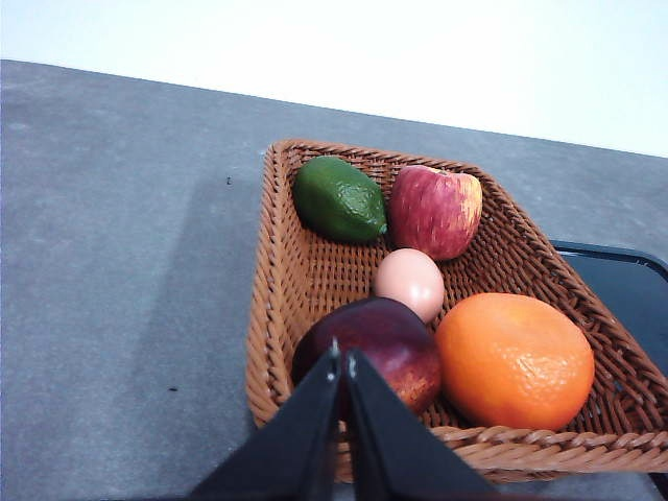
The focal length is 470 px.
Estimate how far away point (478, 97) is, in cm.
73.0
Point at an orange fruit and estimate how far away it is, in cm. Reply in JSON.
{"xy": [516, 360], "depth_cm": 21.4}
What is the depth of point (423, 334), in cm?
21.7
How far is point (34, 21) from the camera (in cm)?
60.7
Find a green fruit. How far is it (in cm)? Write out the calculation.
Position in the image: (337, 198)
Opposite edges: (297, 174), (384, 232)
Size in the image = sqrt((384 - 297)^2 + (232 - 174)^2) = 105 px
True size ≈ 8.1 cm
Depth = focal length * true size / size in the image = 470 * 8.1 / 105 = 36.3 cm
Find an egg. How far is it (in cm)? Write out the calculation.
Position in the image: (409, 279)
Opposite edges: (380, 263), (443, 298)
Size in the image = sqrt((443 - 380)^2 + (298 - 263)^2) = 72 px
True size ≈ 4.5 cm
Depth = focal length * true size / size in the image = 470 * 4.5 / 72 = 29.4 cm
